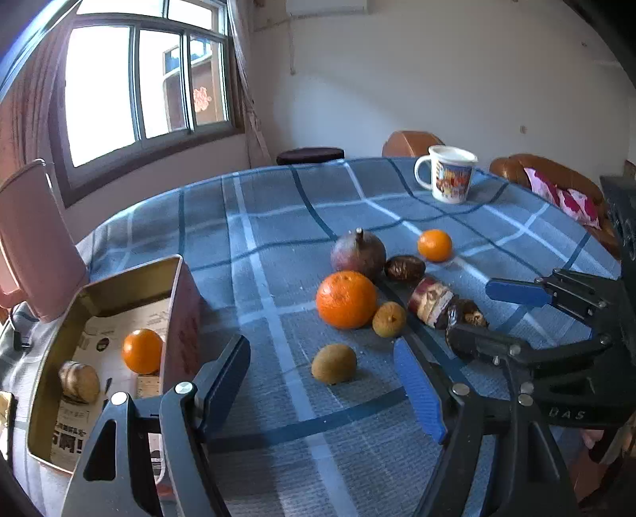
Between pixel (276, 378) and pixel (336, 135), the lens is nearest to pixel (276, 378).
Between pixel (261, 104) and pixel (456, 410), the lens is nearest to pixel (456, 410).
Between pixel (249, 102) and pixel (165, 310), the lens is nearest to pixel (165, 310).
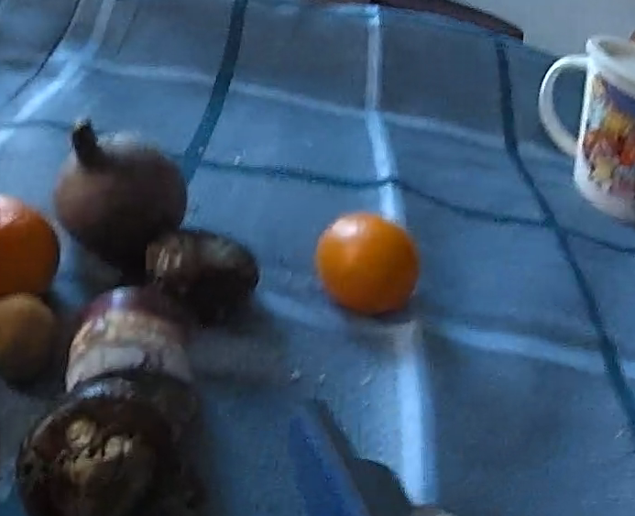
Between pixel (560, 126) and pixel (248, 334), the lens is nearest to pixel (248, 334).
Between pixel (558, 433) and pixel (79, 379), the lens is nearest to pixel (79, 379).
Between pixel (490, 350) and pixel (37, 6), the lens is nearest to pixel (490, 350).
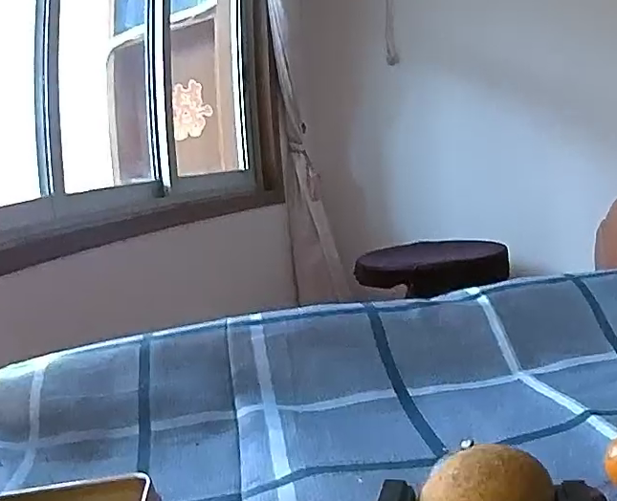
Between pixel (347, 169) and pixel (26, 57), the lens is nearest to pixel (26, 57).
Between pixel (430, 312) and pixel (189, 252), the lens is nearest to pixel (430, 312).
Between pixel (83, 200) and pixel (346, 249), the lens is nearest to pixel (83, 200).
